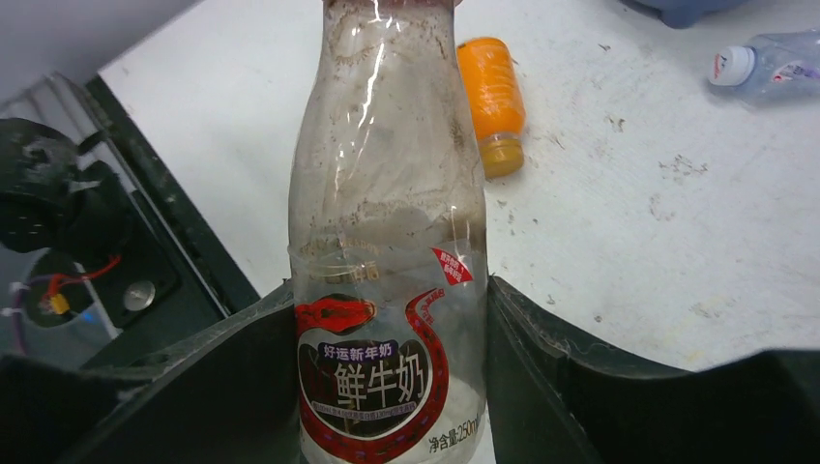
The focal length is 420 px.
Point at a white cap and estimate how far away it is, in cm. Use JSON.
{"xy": [733, 65], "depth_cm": 35.0}
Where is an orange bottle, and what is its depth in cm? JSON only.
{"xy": [485, 60], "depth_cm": 36.1}
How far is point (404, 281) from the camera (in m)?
0.09
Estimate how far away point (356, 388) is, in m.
0.09
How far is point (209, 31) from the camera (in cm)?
53.5
